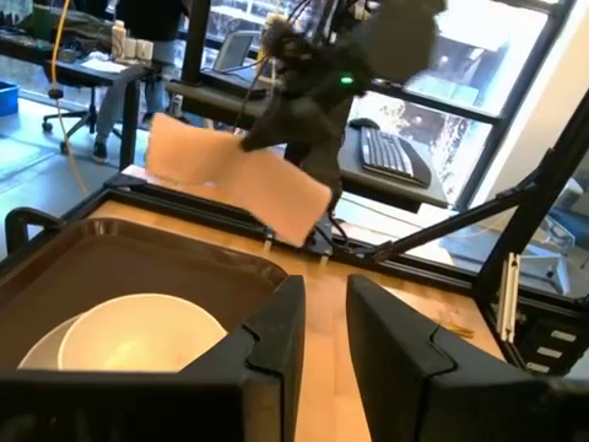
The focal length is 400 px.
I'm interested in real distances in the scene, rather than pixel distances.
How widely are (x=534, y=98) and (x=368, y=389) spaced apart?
362.3cm

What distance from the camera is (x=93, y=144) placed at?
2812 millimetres

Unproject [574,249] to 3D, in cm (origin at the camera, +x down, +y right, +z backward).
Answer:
(19.3, 186.7, -271.2)

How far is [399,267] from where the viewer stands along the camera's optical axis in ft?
2.485

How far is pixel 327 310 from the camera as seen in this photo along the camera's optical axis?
61.1 centimetres

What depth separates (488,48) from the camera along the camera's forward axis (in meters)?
3.234

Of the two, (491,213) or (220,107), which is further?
(220,107)

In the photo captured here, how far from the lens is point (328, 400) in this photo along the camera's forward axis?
1.519 feet

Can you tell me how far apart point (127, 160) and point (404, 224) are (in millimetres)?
1864

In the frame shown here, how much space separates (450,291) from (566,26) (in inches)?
122.23

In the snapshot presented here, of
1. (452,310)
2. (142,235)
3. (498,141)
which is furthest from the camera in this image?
(498,141)

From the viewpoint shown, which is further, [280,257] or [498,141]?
[498,141]

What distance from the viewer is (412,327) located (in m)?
0.074

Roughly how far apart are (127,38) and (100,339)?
2.131 metres

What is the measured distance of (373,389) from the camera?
0.259ft

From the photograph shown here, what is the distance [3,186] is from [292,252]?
6.933 ft

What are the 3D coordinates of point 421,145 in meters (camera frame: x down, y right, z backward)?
(-0.272, 0.457, -1.458)

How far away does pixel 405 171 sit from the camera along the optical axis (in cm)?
106.1

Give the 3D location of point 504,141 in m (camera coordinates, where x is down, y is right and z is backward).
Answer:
(-0.657, 1.743, -3.367)

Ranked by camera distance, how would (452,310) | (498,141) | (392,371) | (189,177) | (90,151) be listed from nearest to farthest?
(392,371) < (189,177) < (452,310) < (90,151) < (498,141)

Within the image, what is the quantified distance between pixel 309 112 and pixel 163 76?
1.928m

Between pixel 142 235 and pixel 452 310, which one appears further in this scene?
pixel 452 310

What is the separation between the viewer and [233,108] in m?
1.013
